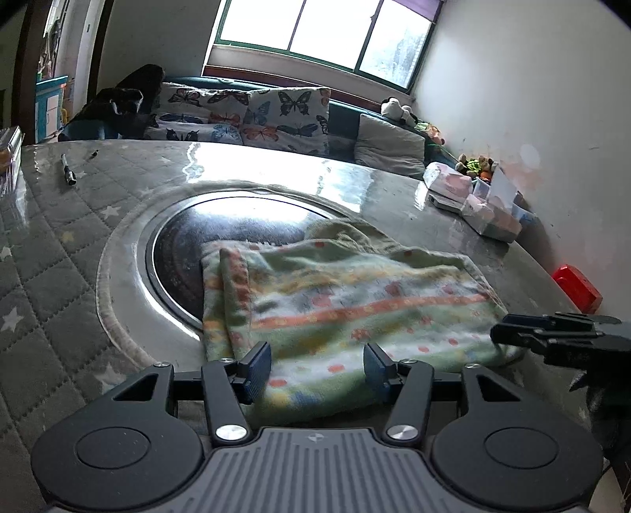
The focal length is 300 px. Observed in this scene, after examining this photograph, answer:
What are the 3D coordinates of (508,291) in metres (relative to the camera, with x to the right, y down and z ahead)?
(0.284, 0.021, 0.369)

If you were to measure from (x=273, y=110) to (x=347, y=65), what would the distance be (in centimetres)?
138.9

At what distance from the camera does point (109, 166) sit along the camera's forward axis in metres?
0.329

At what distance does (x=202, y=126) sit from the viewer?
56.69 inches

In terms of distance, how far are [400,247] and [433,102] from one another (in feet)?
9.361

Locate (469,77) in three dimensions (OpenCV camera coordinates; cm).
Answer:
(135.8, -179.1, 190.3)

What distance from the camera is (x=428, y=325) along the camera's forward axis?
0.227 metres

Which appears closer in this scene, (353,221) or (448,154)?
(353,221)

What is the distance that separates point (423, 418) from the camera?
65mm

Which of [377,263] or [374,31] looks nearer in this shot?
[377,263]

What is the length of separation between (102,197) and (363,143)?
6.613ft

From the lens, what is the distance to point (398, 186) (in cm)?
59.5

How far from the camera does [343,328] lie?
0.204 meters

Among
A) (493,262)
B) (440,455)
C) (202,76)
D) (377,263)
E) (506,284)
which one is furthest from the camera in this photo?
(202,76)

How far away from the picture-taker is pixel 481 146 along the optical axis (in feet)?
6.327

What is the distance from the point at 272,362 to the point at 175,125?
1704 millimetres

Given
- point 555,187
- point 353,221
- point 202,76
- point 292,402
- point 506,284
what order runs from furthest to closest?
point 202,76, point 555,187, point 506,284, point 353,221, point 292,402

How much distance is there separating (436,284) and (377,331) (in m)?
0.114

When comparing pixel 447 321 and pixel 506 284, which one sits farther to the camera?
pixel 506 284

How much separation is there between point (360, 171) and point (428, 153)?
2.015 meters

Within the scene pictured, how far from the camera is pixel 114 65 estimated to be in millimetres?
1196

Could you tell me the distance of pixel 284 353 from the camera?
0.176 metres

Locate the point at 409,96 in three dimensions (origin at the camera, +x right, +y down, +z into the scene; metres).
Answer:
(1.000, -1.970, 2.625)
